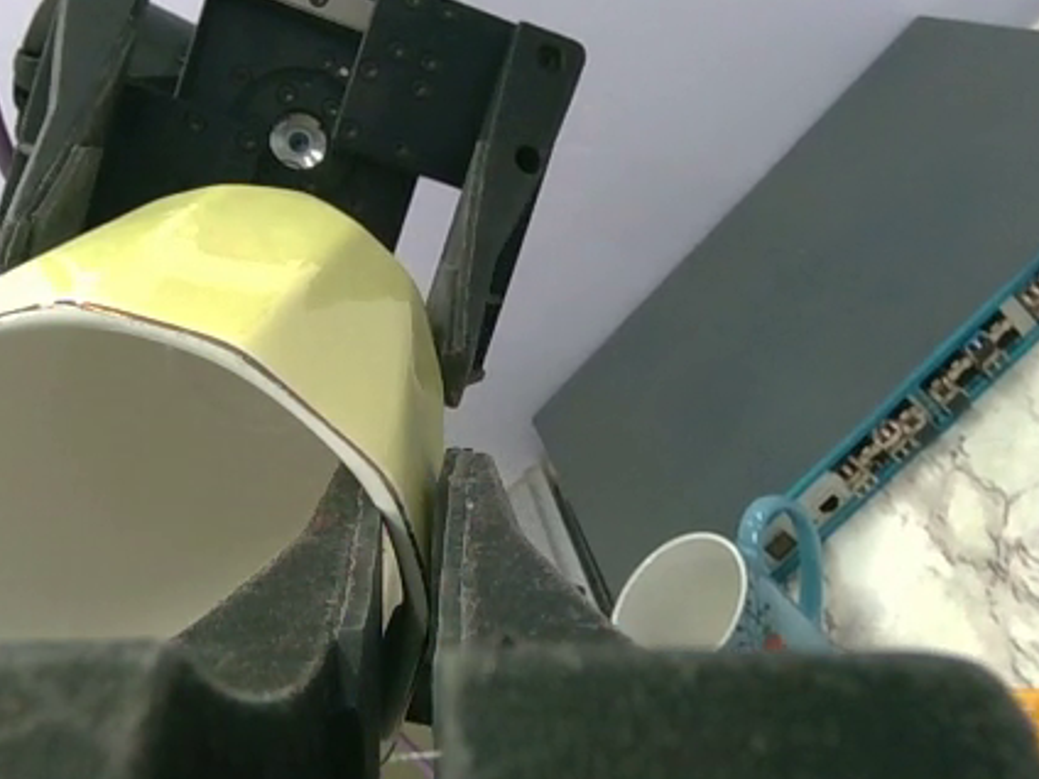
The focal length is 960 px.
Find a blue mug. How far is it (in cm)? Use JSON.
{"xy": [704, 591], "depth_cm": 49.3}
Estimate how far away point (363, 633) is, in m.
0.087
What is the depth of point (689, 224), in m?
0.784
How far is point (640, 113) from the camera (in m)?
0.743
